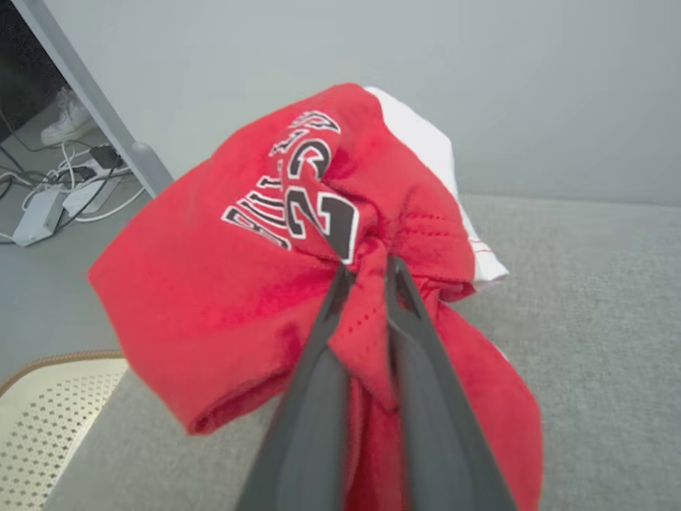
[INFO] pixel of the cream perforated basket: column 33, row 419
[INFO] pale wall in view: yes
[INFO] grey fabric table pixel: column 636, row 319
